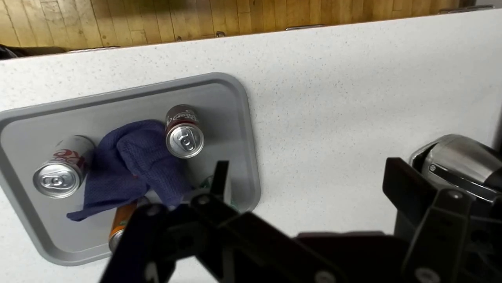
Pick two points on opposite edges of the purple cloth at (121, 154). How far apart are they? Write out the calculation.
True size ≈ 13.1 cm
Endpoints: (117, 128), (129, 202)
Size in pixels = sqrt((129 - 117)^2 + (202 - 128)^2) = 75 px
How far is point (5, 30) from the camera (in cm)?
109.7
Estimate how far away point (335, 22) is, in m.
1.459
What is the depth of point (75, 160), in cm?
40.0
